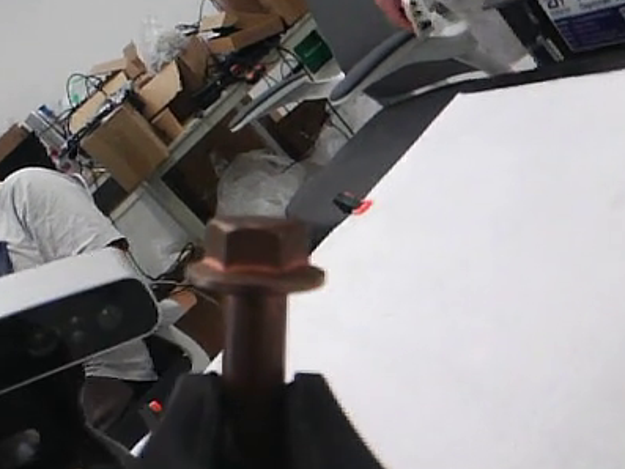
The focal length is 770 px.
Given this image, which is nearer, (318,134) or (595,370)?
(595,370)

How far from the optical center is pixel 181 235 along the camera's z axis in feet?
6.164

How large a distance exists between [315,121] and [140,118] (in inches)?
19.64

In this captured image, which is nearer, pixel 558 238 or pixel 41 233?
pixel 558 238

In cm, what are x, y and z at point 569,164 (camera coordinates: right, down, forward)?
(18.4, -5.1, 57.1)

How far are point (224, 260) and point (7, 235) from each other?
4.670ft

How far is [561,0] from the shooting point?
66.6 centimetres

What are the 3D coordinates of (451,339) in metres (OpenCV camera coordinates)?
(0.089, 0.068, 0.507)

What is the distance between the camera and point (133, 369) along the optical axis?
4.829ft

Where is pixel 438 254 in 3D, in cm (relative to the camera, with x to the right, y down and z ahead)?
(9.7, 1.5, 60.2)

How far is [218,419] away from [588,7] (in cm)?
63.2

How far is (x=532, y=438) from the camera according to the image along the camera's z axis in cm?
39.9

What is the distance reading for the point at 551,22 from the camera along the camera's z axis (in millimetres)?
692

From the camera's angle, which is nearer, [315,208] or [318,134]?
[315,208]

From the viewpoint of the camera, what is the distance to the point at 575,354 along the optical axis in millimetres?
424

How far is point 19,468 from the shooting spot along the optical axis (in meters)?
0.207

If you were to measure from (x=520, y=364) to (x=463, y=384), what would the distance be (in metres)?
0.037

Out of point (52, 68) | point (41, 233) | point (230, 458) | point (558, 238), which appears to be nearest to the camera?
point (230, 458)

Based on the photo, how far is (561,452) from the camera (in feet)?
1.250

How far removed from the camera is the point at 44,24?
2.559 m

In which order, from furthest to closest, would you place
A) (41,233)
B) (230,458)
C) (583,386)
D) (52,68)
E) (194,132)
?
(52,68)
(194,132)
(41,233)
(583,386)
(230,458)

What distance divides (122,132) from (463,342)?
4.316 ft

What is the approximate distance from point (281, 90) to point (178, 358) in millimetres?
586
